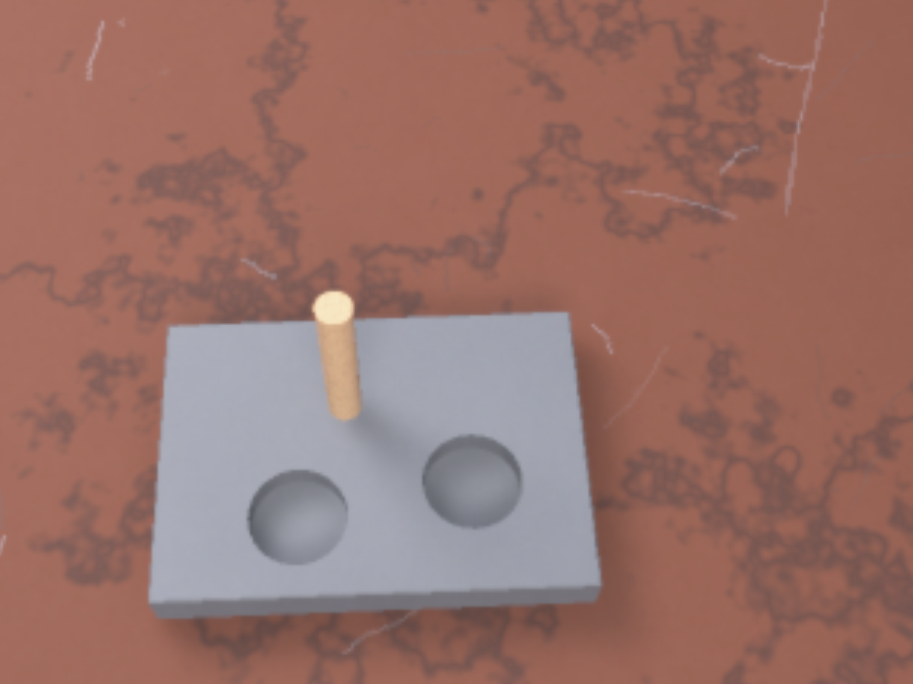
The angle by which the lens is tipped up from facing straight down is 28°.
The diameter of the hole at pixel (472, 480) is 2.3 cm.
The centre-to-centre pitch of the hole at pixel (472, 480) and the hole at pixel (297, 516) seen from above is 4.1 cm.
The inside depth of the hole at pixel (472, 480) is 0.8 cm.
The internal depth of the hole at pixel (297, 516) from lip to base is 0.7 cm.
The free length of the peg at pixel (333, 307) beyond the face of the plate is 4.6 cm.
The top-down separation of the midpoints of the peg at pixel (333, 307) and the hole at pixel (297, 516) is 3.0 cm.
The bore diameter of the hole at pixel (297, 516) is 2.3 cm.
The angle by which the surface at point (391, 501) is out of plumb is 90°.
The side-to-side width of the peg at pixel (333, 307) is 0.8 cm.
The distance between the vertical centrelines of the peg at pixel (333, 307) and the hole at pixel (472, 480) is 3.5 cm.
